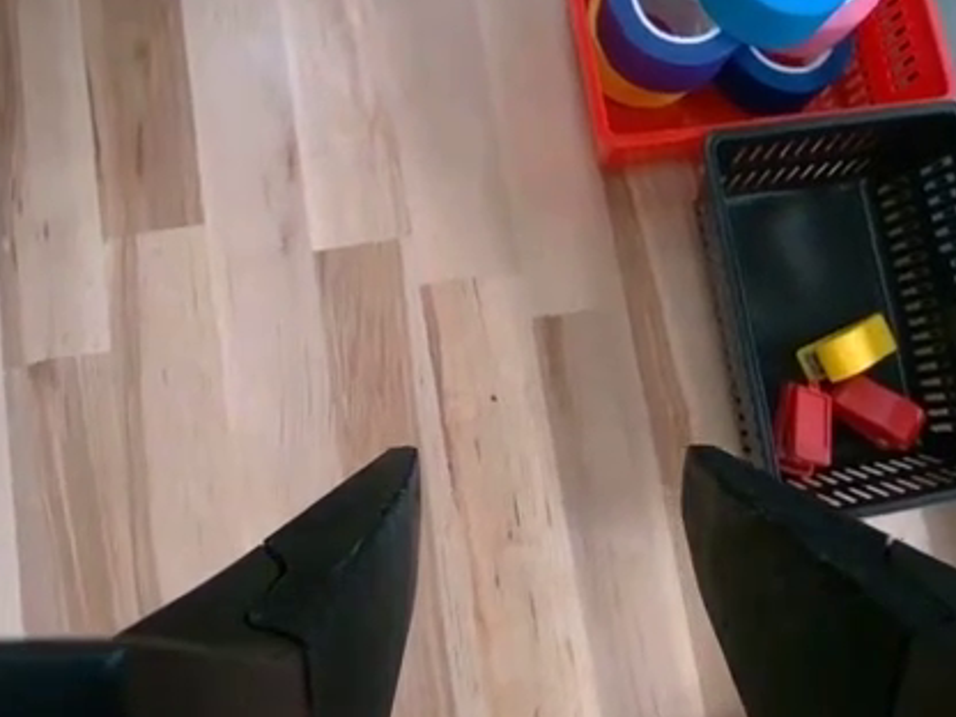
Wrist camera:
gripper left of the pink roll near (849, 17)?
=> yes
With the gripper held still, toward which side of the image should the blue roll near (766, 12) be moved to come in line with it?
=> left
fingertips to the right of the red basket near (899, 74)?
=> no
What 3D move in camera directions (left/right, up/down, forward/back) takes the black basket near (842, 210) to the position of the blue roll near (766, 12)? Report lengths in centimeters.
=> left 5.8 centimeters, up 6.4 centimeters, back 6.3 centimeters
